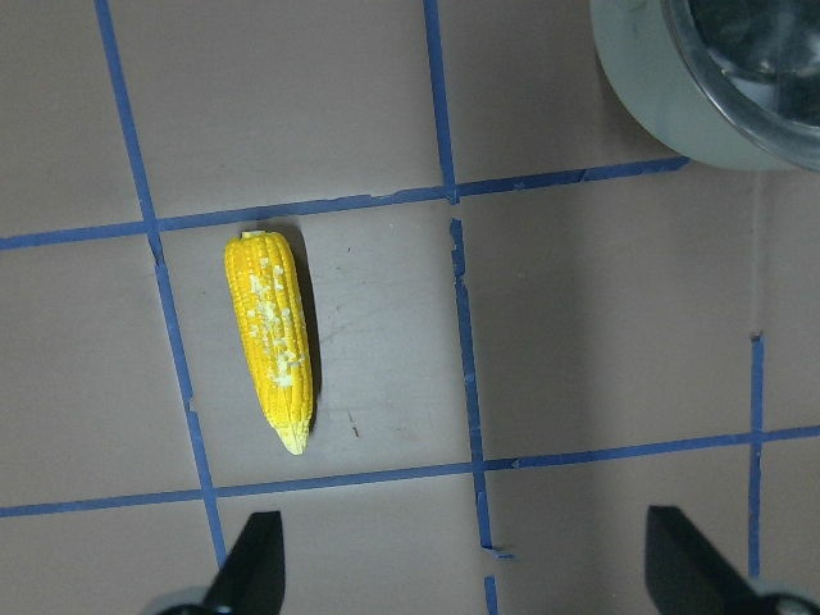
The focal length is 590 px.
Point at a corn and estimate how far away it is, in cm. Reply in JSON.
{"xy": [260, 272], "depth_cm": 42.9}
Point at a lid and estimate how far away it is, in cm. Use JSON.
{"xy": [761, 45], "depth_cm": 39.1}
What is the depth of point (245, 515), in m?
0.531
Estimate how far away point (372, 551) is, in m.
0.538
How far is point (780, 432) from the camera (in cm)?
50.6
